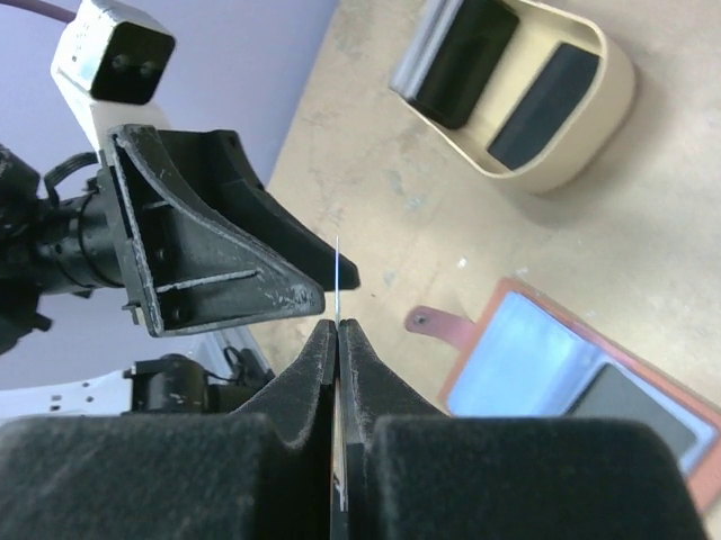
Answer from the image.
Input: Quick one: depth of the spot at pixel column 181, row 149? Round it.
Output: 26 centimetres.
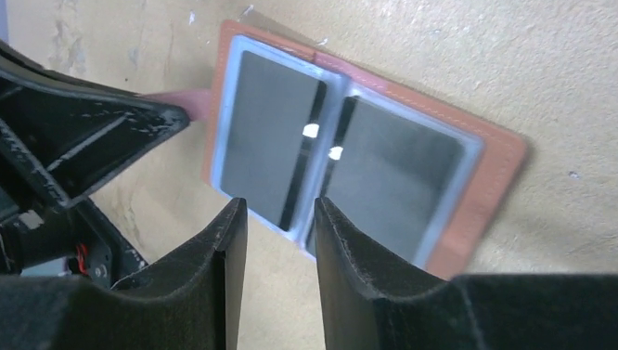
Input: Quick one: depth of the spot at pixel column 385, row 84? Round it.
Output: 18 centimetres.
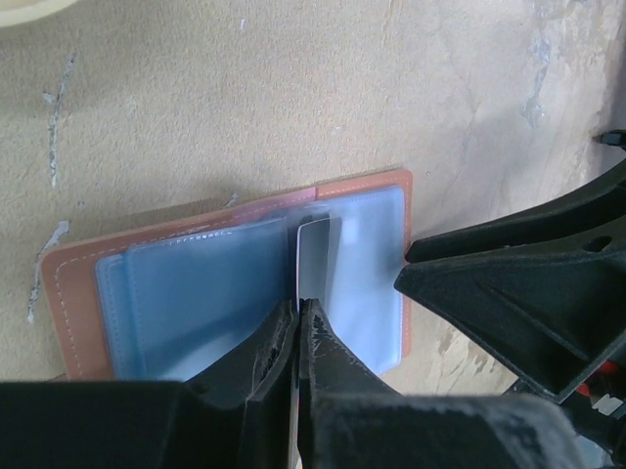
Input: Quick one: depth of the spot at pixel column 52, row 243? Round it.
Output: 12 centimetres.
